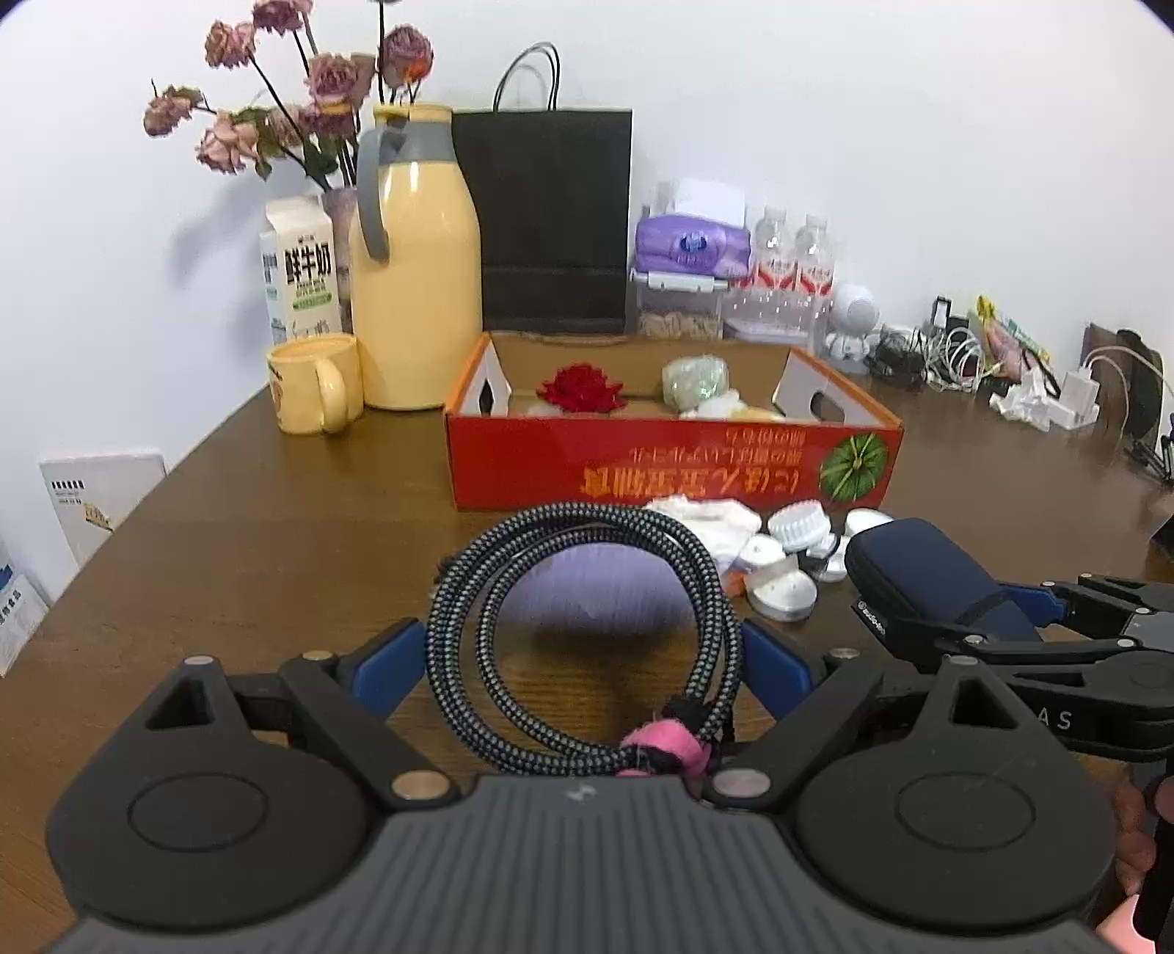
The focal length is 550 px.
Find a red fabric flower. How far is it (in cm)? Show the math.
Location: (580, 389)
Edges: (541, 386), (621, 388)
Apparent size = √((621 - 541)² + (388 - 386)²) = 80 px
Actual size ≈ 6.0 cm
Distance = focal length × actual size / apparent size = 550 × 6.0 / 80 = 41.2 cm
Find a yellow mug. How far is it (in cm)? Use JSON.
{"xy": [315, 382], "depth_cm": 46.2}
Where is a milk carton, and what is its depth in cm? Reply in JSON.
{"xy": [299, 260], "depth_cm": 52.5}
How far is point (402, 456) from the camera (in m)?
0.451
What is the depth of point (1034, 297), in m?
0.763
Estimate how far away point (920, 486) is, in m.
0.437
